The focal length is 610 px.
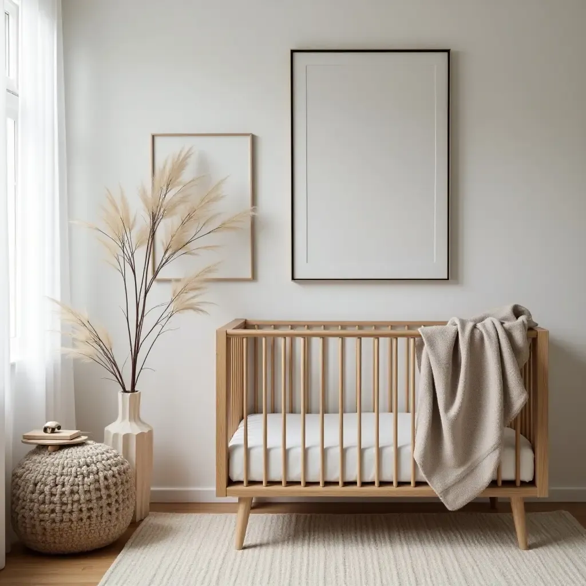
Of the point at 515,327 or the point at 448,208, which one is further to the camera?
the point at 448,208

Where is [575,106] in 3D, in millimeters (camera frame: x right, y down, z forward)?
(1168, -769, 2516)

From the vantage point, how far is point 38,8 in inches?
90.2

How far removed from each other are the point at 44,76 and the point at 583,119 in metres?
2.16

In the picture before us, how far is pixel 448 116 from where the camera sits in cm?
251

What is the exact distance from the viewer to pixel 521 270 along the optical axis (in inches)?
100

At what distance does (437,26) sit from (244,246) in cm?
121

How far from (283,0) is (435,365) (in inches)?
64.7

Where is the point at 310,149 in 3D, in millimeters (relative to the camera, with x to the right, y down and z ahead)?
(73, -596, 2533)

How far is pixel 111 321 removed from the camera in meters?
2.59

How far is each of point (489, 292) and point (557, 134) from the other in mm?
710

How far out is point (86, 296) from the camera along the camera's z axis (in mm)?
2588

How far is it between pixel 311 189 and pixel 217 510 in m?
1.37

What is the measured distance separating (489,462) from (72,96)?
216cm

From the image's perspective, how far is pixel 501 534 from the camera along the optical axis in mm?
2176

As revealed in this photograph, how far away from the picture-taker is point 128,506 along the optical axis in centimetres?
211

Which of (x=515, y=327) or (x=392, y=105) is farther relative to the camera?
(x=392, y=105)

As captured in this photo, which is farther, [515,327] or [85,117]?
[85,117]

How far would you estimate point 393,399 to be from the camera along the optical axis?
78.5 inches

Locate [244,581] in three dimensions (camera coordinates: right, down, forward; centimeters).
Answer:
(-15, 87, 184)

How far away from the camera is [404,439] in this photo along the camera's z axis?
2.04m
